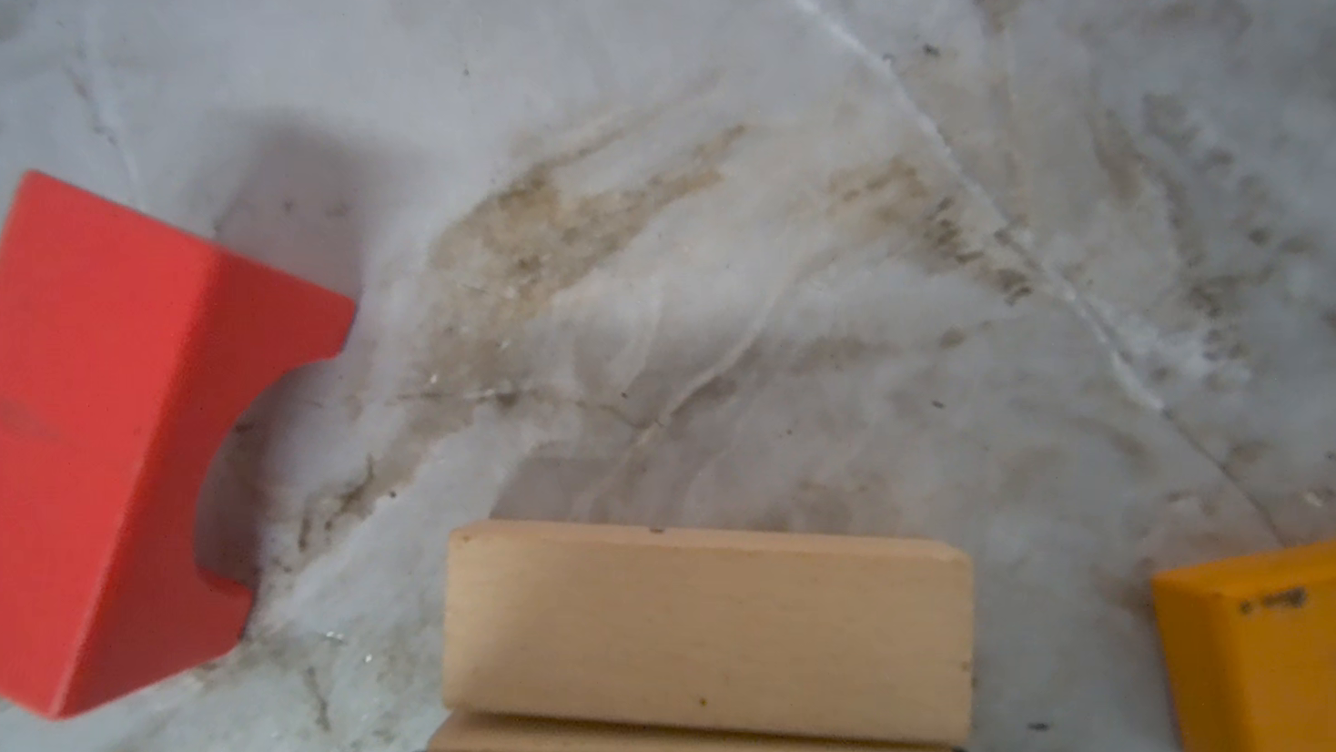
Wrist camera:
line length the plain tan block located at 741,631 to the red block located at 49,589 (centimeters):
8.8
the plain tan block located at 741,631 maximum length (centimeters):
7.4
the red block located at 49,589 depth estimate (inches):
3.0
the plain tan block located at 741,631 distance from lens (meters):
0.085
